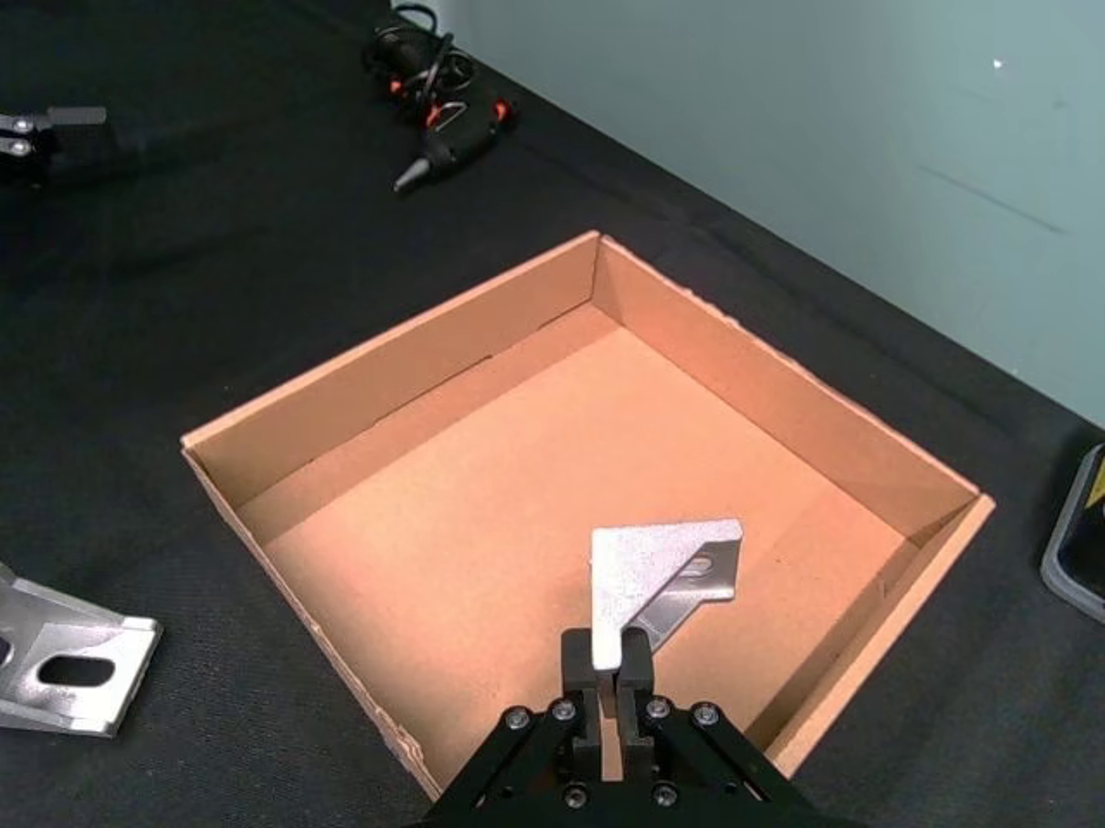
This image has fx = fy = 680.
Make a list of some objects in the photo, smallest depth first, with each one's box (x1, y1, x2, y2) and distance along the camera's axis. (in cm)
cardboard box: [183, 233, 993, 795]; 26.5 cm
black soldering iron: [363, 3, 518, 193]; 41.9 cm

